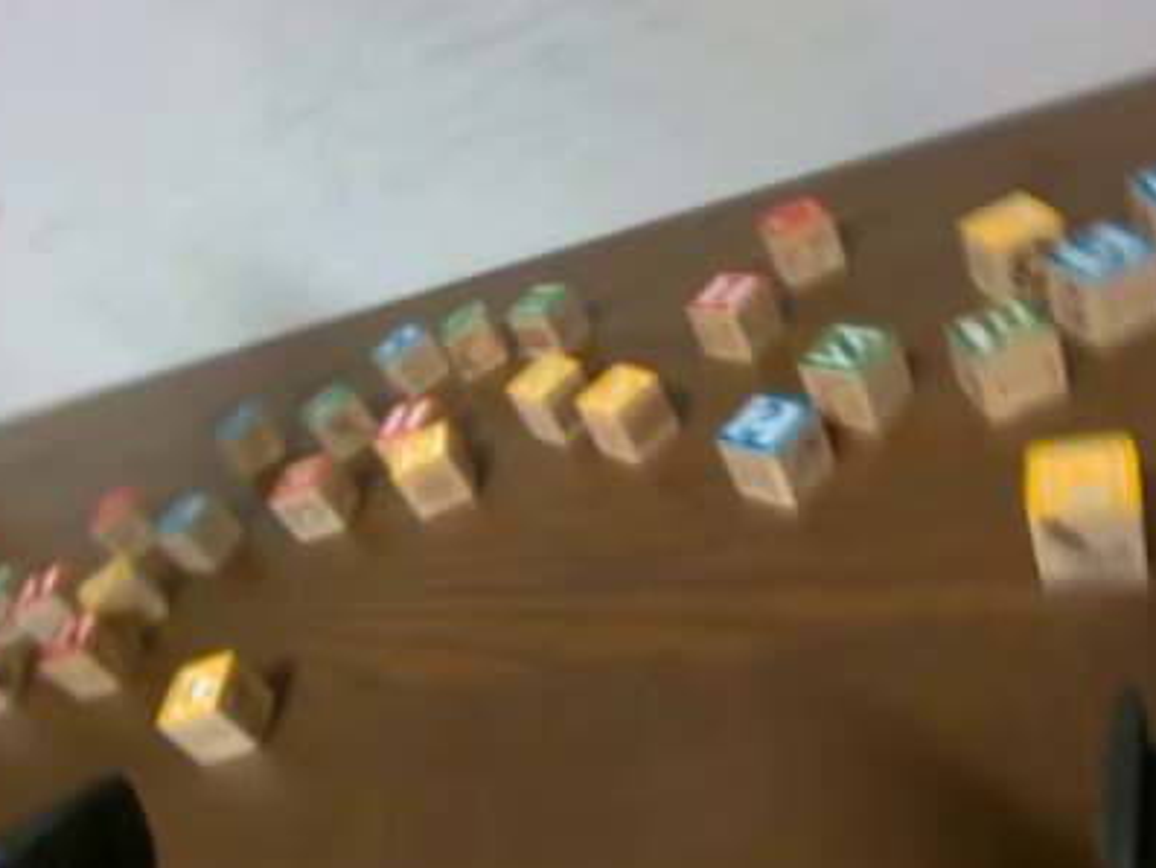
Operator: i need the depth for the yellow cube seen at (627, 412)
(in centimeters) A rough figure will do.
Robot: Roughly 41 cm.
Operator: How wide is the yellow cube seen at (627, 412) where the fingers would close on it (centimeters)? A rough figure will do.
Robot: Roughly 4 cm.
